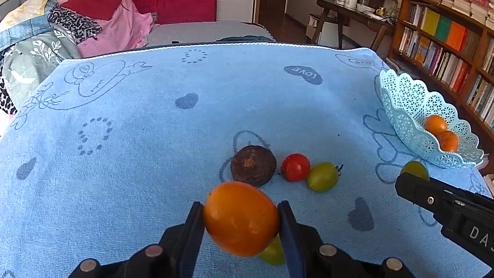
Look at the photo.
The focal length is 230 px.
deeper of the orange tomato and the blue patterned cloth - The blue patterned cloth.
the blue patterned cloth at (x=133, y=164) distance from the orange tomato at (x=241, y=218) - 156 mm.
the orange tomato breadth - 39 mm.
